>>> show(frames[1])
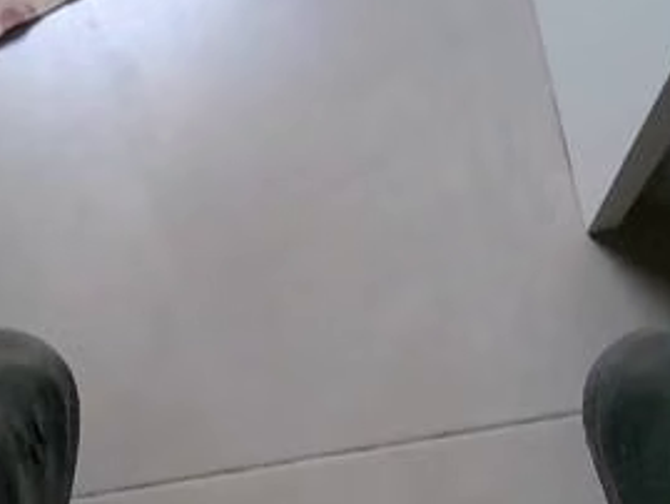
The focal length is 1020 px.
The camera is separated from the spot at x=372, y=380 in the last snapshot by 24.6 in.
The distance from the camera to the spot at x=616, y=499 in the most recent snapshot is 3.9 in.
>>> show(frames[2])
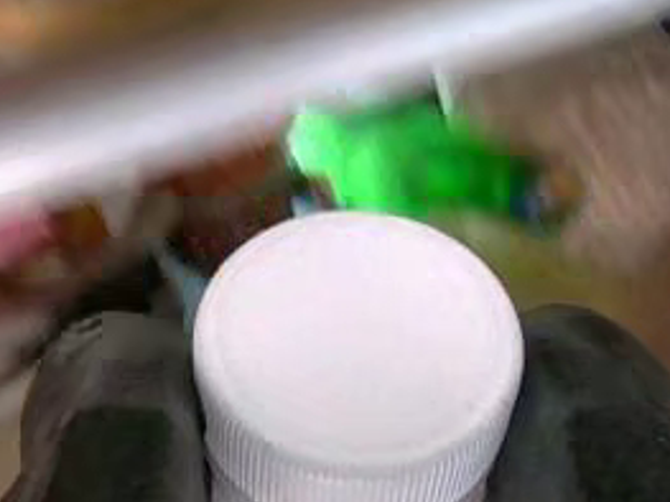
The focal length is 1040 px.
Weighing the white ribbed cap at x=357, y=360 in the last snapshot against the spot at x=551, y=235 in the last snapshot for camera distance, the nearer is the white ribbed cap at x=357, y=360 in the last snapshot.
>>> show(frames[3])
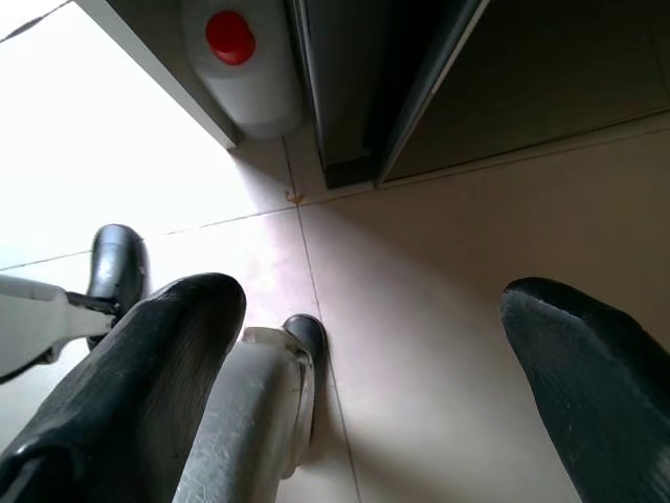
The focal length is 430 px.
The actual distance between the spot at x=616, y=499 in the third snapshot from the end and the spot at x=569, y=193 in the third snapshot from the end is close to 21.5 in.
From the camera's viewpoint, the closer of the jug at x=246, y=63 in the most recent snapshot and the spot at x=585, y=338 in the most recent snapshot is the spot at x=585, y=338 in the most recent snapshot.
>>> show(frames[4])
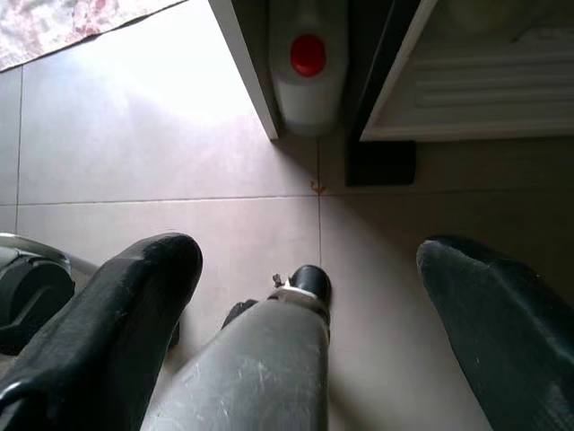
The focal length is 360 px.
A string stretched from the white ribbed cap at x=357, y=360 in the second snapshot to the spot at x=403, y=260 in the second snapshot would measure 0.4 in.
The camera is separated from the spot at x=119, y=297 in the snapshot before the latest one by 23.5 in.
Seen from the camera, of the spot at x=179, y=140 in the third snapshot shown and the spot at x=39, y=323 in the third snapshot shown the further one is the spot at x=179, y=140 in the third snapshot shown.
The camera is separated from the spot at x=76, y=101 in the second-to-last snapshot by 25.4 in.
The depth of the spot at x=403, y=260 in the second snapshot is 3.6 in.
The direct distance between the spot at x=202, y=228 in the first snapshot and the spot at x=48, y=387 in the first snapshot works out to 22.7 in.
